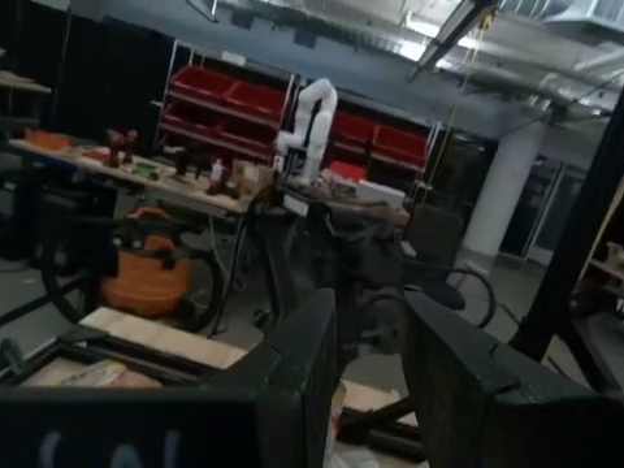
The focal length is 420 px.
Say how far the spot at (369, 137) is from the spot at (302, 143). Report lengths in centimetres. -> 170
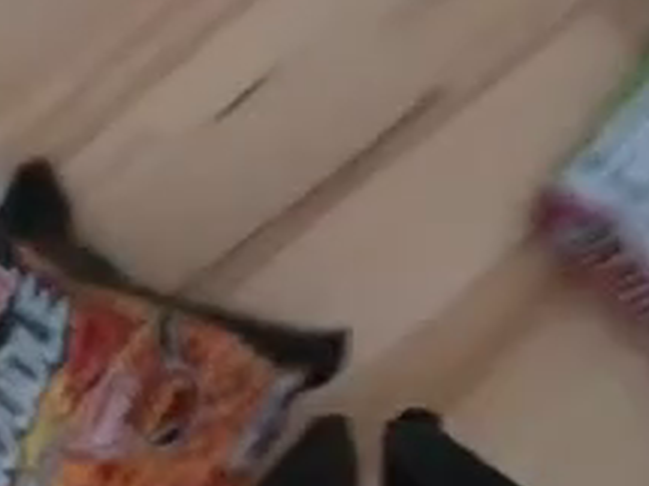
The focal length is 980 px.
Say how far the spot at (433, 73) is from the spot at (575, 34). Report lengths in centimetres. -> 4
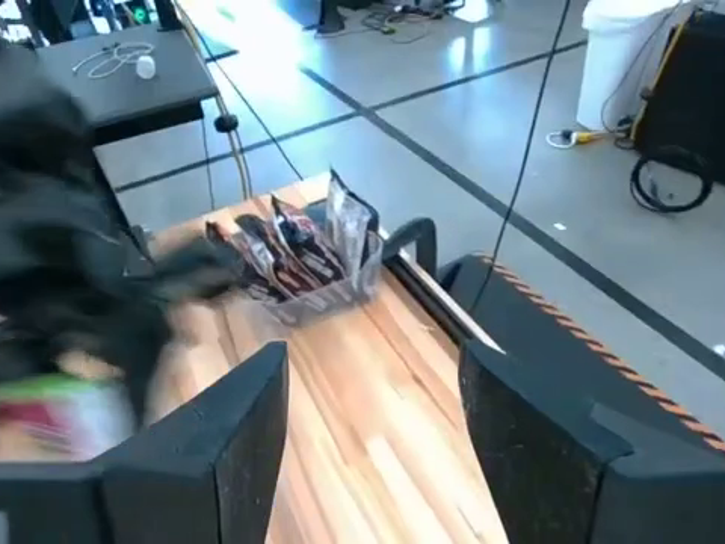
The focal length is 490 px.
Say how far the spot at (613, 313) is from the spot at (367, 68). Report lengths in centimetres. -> 255
